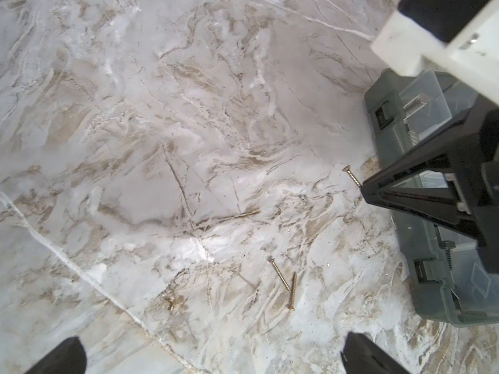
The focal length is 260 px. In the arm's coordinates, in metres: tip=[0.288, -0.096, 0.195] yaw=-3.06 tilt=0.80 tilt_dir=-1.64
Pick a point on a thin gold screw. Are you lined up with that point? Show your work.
Thin gold screw: pixel (292, 294)
Spot straight below the gripper: (185, 317)
Gap right in the picture ≈ 0.118 m
Gap up in the picture ≈ 0.021 m
Picture right, in the arm's axes = (cos(yaw), sin(yaw)) = (cos(-3.06), sin(-3.06)) = (-0.997, -0.082)
Picture up, in the arm's axes = (-sin(yaw), cos(yaw)) = (0.082, -0.997)
Move = gap right · picture right + gap up · picture up = 0.118 · (-0.997, -0.082) + 0.021 · (0.082, -0.997) = (-0.116, -0.031) m
Goal = tip + move = (0.288, -0.096) + (-0.116, -0.031) = (0.172, -0.127) m
Distance to move = √((-0.116)² + (-0.031)²) = 0.120 m
Lined up (within 0.02 m)? 0.120 ≥ 0.02, so no
